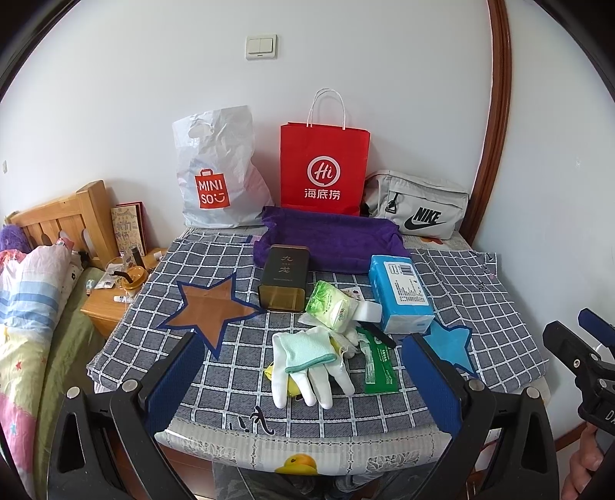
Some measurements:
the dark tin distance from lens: 39 centimeters
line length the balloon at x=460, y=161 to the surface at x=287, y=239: balloon not found
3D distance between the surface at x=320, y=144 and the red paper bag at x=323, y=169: 7 centimeters
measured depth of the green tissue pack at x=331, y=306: 34 centimeters
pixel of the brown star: x=210, y=308
